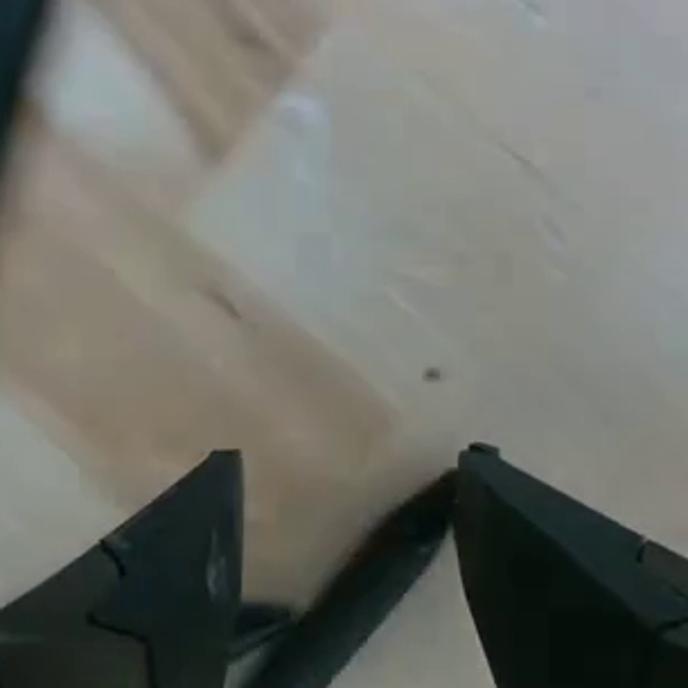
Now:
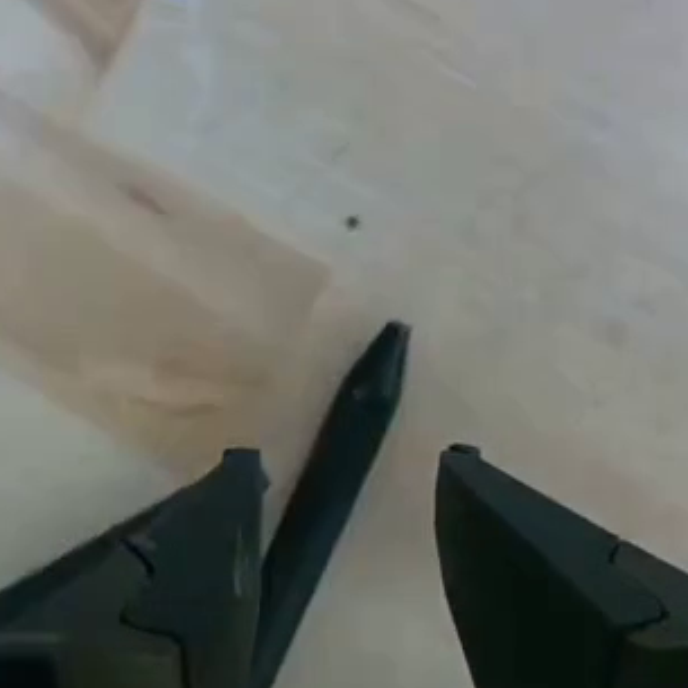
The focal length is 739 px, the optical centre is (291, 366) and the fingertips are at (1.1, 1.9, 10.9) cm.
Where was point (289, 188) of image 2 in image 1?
[373, 323]
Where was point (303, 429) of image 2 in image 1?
[343, 550]
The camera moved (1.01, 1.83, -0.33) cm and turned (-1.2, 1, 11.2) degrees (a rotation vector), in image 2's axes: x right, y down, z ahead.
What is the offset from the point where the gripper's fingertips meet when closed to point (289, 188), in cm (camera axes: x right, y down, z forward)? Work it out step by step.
In image 1: (373, 323)
Lens distortion: small
Without the rotation = (373, 323) rotated by (1.2, -1, -11.2) degrees = (349, 294)
Shift in y = 294 - 188 = 106 px
Pixels from centre = 294 - 366 = -72 px
Depth = (focal length * move down - pixels from centre * move ahead) / shift = (739 * 1.83 - (-72) * (-0.33)) / 106 = (1352.37 - 23.76) / 106 = 1328.61 / 106 = 12.5 cm
Right of the camera = (x - centre x) * depth / focal length = (289 - 291) * 12.5 / 739 = 0.0 cm
Down from the camera = (y - centre y) * depth / focal length = (188 - 366) * 12.5 / 739 = -3.0 cm
Offset = (right, down, depth) - fingertips = (0.0, -3.0, 12.5) - (1.1, 1.9, 10.9) = (-1.1, -4.9, 1.6) cm
Between the fingers? no
